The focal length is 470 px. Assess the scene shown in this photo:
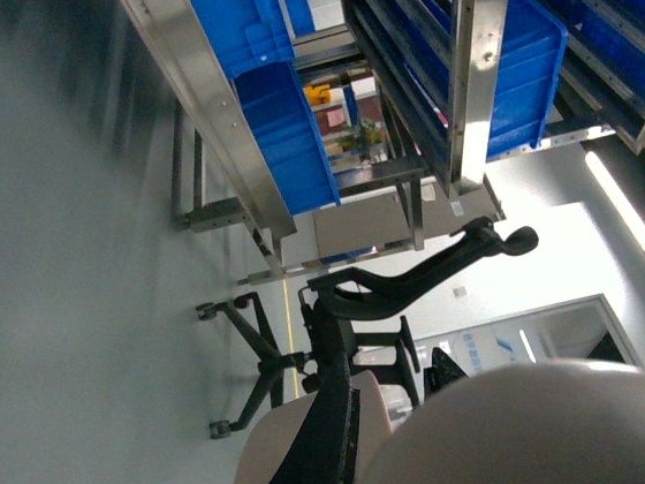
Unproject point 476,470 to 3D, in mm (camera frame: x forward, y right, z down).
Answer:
(64, 22, 33)

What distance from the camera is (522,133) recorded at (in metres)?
1.247

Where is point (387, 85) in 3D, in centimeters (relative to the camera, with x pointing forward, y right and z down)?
(160.1, 22.4, -53.6)

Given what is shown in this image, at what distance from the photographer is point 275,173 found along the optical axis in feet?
4.133

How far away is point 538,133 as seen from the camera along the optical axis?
1.259 m

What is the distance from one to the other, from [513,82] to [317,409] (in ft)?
3.889

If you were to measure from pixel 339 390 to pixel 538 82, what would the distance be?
4.010 ft

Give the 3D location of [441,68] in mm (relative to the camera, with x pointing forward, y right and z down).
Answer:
(1266, 325, -473)

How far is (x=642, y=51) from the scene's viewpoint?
1.245 m

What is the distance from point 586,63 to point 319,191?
973 mm

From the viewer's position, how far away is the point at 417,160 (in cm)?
146.6

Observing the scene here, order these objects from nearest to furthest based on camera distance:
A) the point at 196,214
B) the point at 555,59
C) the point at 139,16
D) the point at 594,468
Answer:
the point at 594,468 < the point at 139,16 < the point at 555,59 < the point at 196,214

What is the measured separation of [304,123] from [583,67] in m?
0.998

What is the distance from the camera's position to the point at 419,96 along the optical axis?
1430 mm

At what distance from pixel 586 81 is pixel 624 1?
0.783ft

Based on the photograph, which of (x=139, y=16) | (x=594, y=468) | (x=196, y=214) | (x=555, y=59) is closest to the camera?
(x=594, y=468)

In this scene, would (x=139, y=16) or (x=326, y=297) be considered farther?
(x=326, y=297)

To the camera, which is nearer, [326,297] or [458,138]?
[458,138]

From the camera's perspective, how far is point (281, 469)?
0.256ft

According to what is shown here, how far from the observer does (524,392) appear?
7.2cm

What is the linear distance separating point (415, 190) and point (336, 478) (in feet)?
5.369

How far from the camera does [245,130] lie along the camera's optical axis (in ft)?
3.544

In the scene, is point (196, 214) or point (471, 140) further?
point (196, 214)
